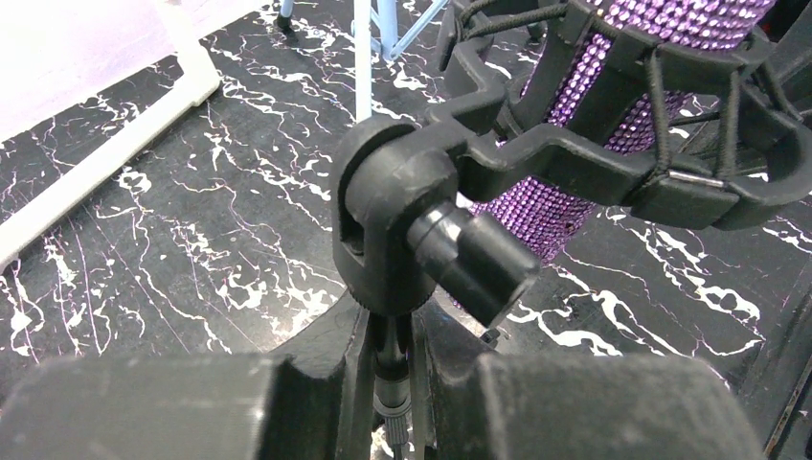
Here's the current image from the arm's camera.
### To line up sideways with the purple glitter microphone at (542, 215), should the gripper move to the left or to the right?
right

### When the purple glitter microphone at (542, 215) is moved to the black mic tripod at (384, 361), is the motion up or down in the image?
down

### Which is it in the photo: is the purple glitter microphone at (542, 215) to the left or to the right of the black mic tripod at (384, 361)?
right

